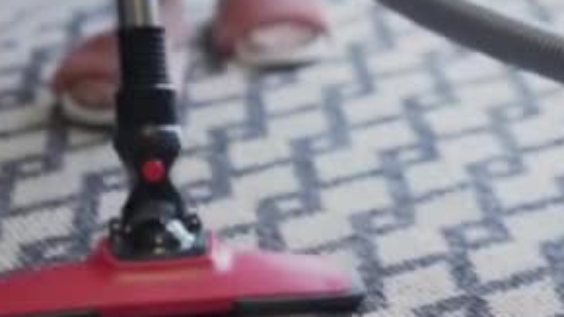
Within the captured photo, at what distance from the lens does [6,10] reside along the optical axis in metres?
1.82

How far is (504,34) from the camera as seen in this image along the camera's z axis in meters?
1.20

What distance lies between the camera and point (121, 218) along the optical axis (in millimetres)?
1087

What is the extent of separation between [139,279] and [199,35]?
2.21 ft

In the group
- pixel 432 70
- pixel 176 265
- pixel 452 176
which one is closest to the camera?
pixel 176 265

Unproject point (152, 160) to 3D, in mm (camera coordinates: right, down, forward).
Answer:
(-95, 2, 1059)

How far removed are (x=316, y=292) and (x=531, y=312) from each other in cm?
17

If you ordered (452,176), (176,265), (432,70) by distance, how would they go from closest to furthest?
(176,265) → (452,176) → (432,70)

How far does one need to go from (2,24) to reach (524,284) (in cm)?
87

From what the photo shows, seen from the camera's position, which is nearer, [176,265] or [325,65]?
[176,265]

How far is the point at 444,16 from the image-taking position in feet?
4.12

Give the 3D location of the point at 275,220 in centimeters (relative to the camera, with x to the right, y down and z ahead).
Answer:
(-1, 5, 126)

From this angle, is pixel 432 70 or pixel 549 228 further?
pixel 432 70

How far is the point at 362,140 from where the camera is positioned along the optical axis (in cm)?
141

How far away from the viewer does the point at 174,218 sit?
1080 mm

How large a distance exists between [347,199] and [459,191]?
4.1 inches

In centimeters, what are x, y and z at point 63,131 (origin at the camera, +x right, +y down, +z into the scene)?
(-22, -3, 145)

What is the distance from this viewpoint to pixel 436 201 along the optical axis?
4.20ft

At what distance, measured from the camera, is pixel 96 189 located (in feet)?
4.34

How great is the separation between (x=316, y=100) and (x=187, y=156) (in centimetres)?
18

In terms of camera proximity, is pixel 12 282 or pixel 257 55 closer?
pixel 12 282

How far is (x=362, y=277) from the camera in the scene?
1.15m

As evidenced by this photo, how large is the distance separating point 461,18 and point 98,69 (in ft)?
1.36
